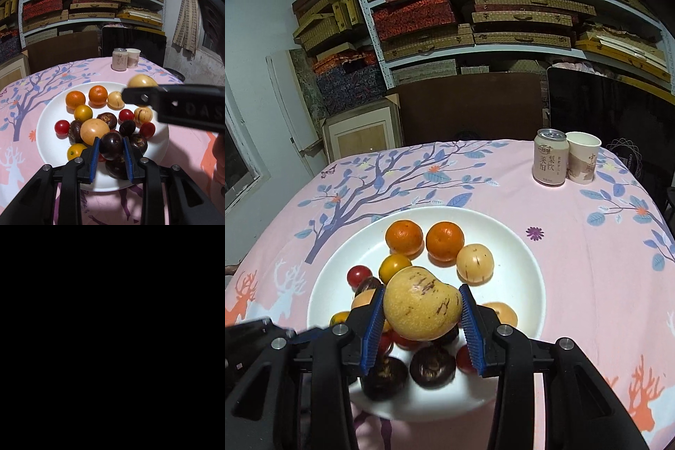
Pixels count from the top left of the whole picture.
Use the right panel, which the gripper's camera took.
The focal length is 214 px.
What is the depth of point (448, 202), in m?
0.354
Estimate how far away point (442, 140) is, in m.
1.199
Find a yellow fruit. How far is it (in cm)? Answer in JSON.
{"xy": [422, 305], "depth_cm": 9.8}
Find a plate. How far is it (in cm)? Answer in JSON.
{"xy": [523, 274], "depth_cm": 20.5}
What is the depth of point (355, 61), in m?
1.146
